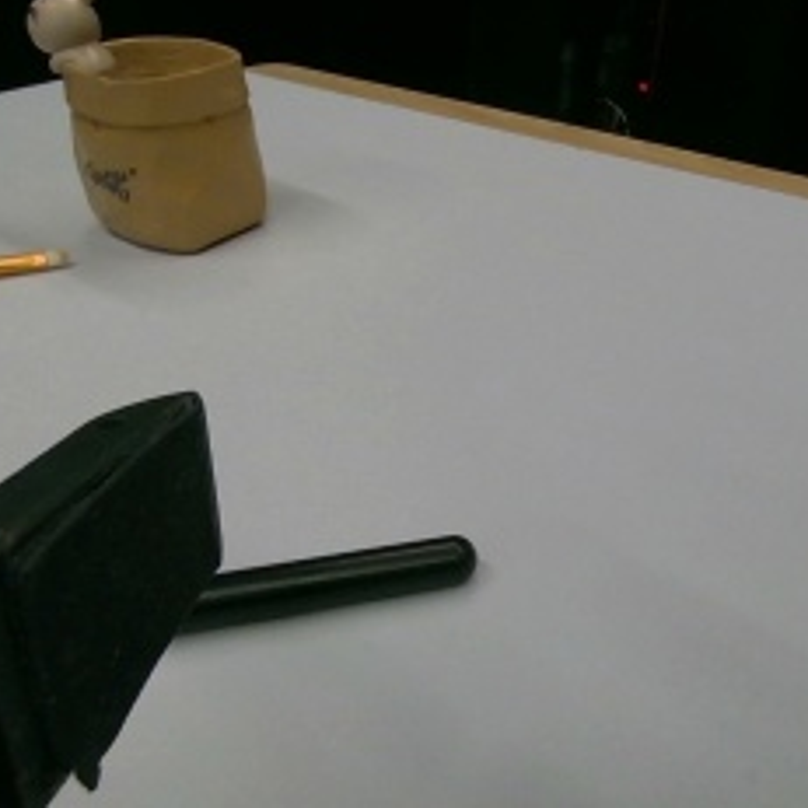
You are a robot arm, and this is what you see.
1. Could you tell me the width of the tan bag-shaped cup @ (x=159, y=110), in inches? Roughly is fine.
About 3 inches.
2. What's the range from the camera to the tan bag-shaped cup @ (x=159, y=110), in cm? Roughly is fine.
About 31 centimetres.
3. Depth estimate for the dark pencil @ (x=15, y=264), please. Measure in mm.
About 321 millimetres.
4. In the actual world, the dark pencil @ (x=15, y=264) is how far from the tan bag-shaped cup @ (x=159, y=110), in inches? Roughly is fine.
About 4 inches.
